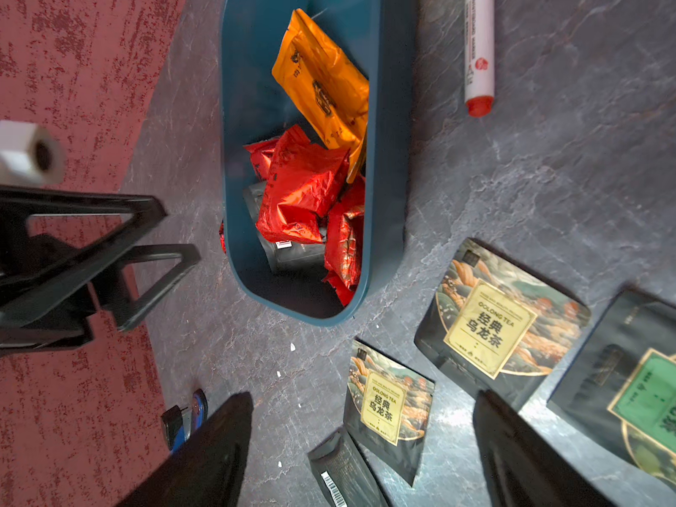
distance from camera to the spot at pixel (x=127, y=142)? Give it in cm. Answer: 63.9 cm
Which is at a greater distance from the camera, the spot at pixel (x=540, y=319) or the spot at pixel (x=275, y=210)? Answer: the spot at pixel (x=275, y=210)
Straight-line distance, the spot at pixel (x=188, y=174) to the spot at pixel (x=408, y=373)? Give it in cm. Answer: 42.6 cm
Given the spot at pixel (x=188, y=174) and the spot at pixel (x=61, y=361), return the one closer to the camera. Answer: the spot at pixel (x=188, y=174)
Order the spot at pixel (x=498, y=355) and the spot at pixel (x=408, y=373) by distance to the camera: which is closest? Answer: the spot at pixel (x=498, y=355)
